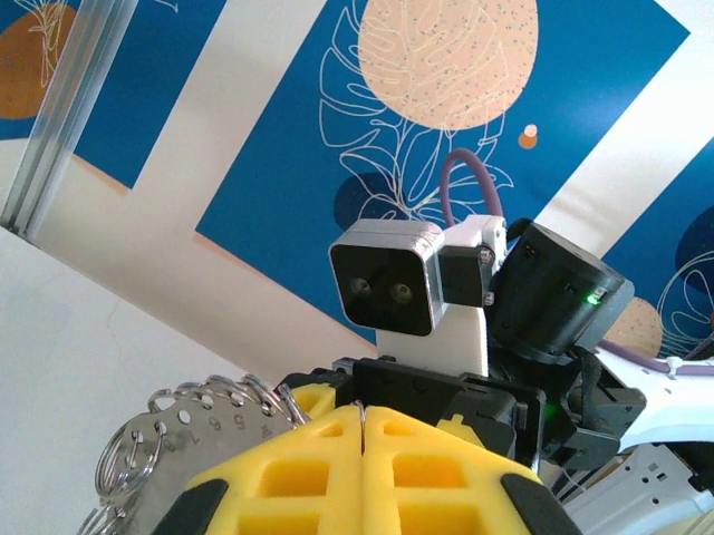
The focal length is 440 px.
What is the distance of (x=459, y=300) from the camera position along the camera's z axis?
171 mm

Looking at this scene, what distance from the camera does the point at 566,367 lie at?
0.820 feet

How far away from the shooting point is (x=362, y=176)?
0.648m

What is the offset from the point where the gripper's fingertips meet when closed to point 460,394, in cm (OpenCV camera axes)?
(3.8, 1.4, 7.5)

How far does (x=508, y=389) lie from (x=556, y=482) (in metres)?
0.745

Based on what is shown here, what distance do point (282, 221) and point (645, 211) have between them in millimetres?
544

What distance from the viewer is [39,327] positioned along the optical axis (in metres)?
0.527

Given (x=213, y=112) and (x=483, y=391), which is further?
(x=213, y=112)

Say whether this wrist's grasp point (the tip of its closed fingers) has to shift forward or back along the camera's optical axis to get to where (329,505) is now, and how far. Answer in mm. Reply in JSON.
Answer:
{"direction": "back", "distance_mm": 36}

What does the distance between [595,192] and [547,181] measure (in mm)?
74

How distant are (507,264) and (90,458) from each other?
44.8cm

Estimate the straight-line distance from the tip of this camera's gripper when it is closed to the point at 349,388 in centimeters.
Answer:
9.9

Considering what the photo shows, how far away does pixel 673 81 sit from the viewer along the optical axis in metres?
0.588

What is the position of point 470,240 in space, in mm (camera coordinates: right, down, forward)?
(42, -10, 163)

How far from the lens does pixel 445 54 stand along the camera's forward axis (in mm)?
590

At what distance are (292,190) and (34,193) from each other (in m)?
0.389

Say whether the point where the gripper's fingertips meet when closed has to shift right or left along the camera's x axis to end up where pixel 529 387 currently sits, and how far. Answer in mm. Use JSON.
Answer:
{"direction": "right", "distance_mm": 68}

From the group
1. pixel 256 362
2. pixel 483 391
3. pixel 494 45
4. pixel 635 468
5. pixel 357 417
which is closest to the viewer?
pixel 357 417

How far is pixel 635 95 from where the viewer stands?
1.955ft

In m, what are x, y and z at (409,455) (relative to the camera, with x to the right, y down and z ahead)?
(0.008, 0.031, 0.071)

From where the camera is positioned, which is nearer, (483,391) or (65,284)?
(483,391)

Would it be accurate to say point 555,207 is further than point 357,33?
Yes

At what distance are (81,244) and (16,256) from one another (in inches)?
4.34

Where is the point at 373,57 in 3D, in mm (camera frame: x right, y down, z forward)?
(21, -286, 595)

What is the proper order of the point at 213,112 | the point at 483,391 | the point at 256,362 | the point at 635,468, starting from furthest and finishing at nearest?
the point at 256,362 → the point at 213,112 → the point at 635,468 → the point at 483,391

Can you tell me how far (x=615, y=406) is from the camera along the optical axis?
0.863 ft

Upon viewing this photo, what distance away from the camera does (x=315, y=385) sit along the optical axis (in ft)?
0.610
